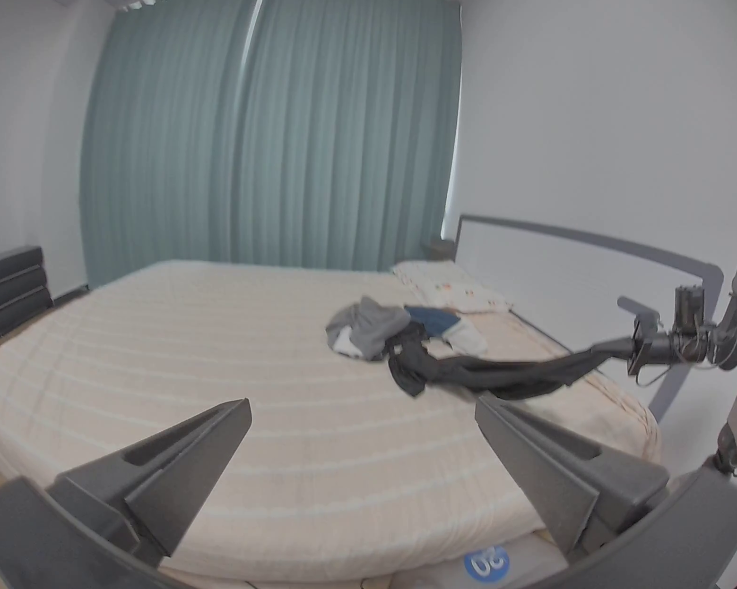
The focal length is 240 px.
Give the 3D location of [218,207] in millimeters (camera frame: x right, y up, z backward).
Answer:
(-1140, 657, -1602)

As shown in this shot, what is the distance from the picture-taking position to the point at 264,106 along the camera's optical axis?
1403 mm

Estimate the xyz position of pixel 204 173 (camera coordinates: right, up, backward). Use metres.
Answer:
(-1.238, 0.906, -1.498)

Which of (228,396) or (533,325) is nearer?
(228,396)

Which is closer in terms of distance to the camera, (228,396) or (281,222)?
(228,396)

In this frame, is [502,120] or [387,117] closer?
[502,120]

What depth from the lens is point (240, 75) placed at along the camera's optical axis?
4.186 ft

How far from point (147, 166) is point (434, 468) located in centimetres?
252.7

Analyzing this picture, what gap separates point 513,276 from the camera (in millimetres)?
1083

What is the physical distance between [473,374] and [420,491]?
281 mm

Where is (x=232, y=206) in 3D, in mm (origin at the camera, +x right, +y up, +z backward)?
(-1021, 654, -1616)

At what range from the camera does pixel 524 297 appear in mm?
1004

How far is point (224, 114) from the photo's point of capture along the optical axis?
136.9cm

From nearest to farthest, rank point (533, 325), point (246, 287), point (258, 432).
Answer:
point (258, 432), point (533, 325), point (246, 287)

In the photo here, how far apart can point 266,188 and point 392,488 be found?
1.862 metres

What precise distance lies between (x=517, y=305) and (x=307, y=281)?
1.065m

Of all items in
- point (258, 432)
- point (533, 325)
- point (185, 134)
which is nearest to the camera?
point (258, 432)

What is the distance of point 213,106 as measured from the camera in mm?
1330

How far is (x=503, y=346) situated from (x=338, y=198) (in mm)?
1466

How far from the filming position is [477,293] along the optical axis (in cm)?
111.0

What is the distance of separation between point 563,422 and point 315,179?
186.7 centimetres

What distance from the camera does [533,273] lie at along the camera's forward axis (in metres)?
0.952

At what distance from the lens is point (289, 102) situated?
142.4 centimetres
